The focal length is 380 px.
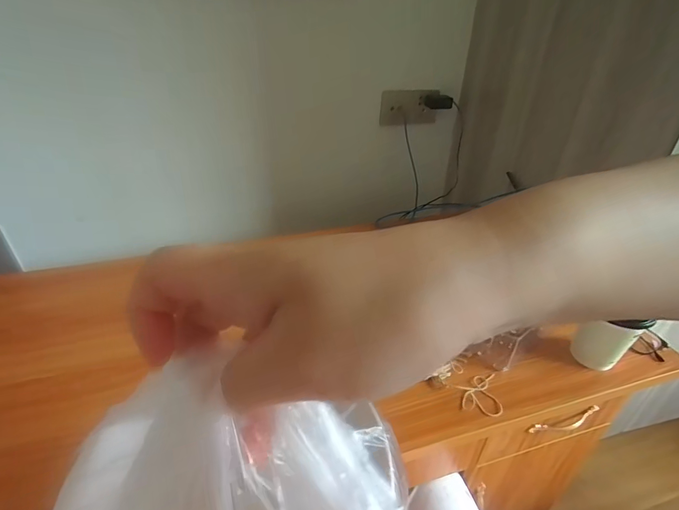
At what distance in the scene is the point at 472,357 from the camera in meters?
0.591

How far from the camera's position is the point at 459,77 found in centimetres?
104.7

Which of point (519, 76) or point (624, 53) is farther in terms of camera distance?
point (519, 76)

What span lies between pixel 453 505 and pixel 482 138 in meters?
0.837

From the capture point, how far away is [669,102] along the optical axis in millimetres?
573

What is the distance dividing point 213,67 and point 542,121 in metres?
0.869

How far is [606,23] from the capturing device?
0.648 m

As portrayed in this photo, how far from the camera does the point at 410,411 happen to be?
0.533 meters

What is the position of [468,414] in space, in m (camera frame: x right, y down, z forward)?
(0.178, 0.219, 0.518)

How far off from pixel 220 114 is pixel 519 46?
2.676 feet

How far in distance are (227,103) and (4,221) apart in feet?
2.109

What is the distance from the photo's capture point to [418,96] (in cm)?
103.3

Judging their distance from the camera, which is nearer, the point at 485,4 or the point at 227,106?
the point at 485,4

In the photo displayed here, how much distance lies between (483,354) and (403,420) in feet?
0.543

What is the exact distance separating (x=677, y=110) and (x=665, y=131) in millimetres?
31

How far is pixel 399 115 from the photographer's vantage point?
1035 mm

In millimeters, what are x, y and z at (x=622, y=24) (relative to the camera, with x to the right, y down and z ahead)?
(471, -383, 625)

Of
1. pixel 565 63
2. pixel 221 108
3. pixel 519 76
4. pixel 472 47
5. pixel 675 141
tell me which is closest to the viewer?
pixel 675 141

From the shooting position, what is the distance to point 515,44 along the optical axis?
2.825 ft

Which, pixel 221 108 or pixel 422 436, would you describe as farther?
pixel 221 108

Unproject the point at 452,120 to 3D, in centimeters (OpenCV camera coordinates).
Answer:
(32.6, -38.9, 108.8)

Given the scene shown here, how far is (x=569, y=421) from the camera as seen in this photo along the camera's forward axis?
632 mm

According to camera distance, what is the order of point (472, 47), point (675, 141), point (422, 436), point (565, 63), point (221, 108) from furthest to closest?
point (221, 108), point (472, 47), point (565, 63), point (675, 141), point (422, 436)
